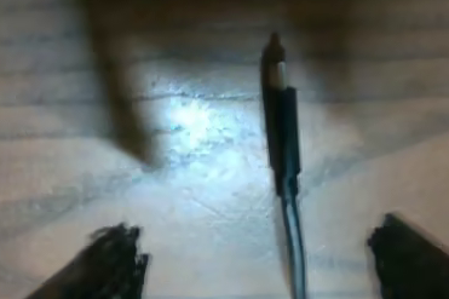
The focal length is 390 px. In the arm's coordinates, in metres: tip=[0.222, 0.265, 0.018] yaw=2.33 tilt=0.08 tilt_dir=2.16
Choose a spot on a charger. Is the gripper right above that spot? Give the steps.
Charger: at (282, 127)
Spot straight below the gripper: (237, 182)
Error right in the image ~ 0.013 m
Error up in the image ~ 0.019 m
Image right, in the arm's axes = (cos(yaw), sin(yaw)) = (cos(2.33), sin(2.33)) = (-0.688, 0.725)
Image up, in the arm's axes = (-sin(yaw), cos(yaw)) = (-0.725, -0.688)
Move = error right * image right + error up * image up = 0.013 * (-0.688, 0.725) + 0.019 * (-0.725, -0.688) = (-0.023, -0.004) m
New position = tip + move = (0.222, 0.265) + (-0.023, -0.004) = (0.199, 0.261) m
Length of the move = sqrt((-0.023)**2 + (-0.004)**2) = 0.023 m
Lined up (within 0.02 m)? 0.023 >= 0.02, so no
